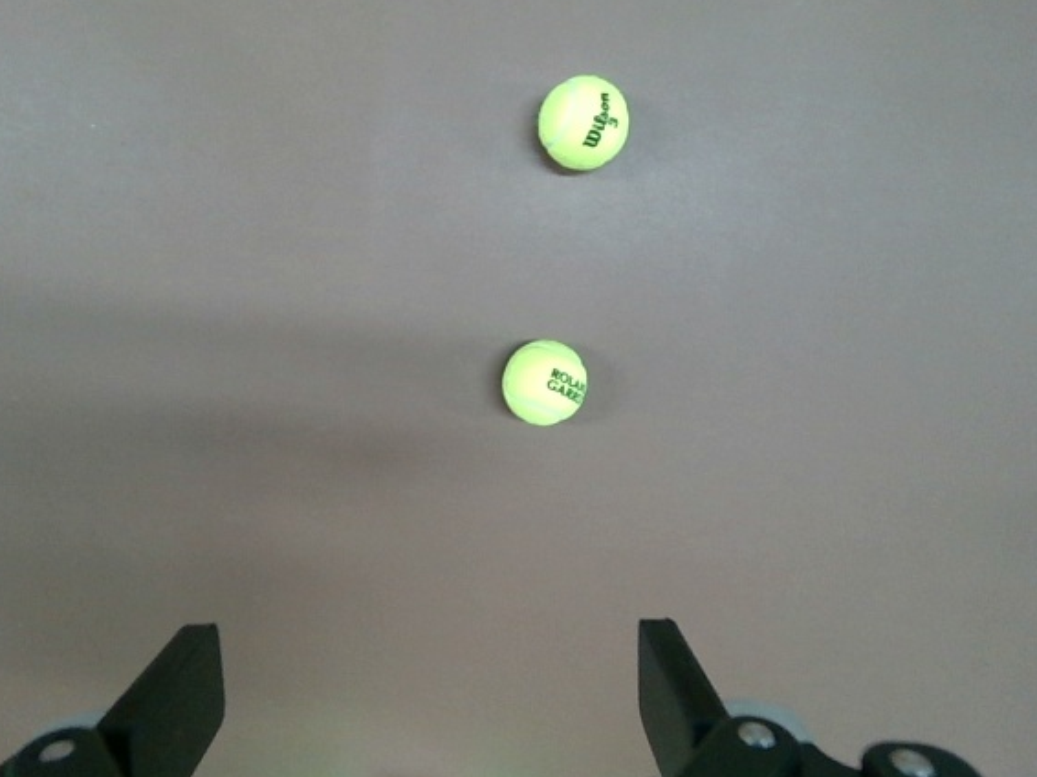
Before I pick it up, is the tennis ball at (585, 110) wider than 100 mm?

no

